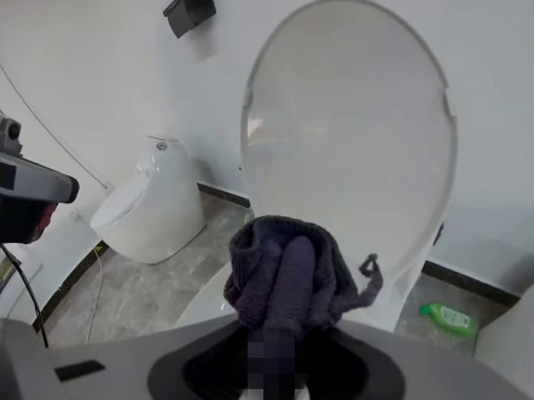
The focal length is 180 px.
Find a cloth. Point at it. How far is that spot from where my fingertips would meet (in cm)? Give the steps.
Where the fingertips would meet: pixel (266, 309), depth ≈ 10.7 cm
Cloth: pixel (291, 287), depth ≈ 8.6 cm
Ahead = object depth - fingertip depth = 8.6 - 10.7 = -2.1 cm
Right of the fingertips ≈ 1.4 cm
Down from the fingertips ≈ -2.3 cm
Distance = sqrt(ahead^2 + right^2 + down^2) = sqrt((-2.1)^2 + 1.4^2 + (-2.3)^2) = 3.4 cm
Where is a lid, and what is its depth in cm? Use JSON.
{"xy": [350, 129], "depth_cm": 22.4}
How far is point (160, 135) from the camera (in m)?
0.804
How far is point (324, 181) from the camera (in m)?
0.295
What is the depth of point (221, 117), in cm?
77.7
